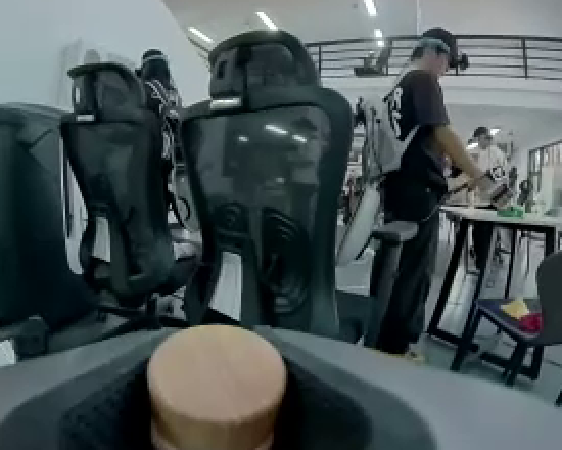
depth to the point at <150, 316>:
1.29 meters
range to the point at <362, 19>:
5.09 meters
the point at <426, 268> z-depth:
1.42 meters
true distance the point at <150, 316> to the point at <9, 277>:
0.63 meters
the point at <303, 58> distance from lens:
0.61 meters
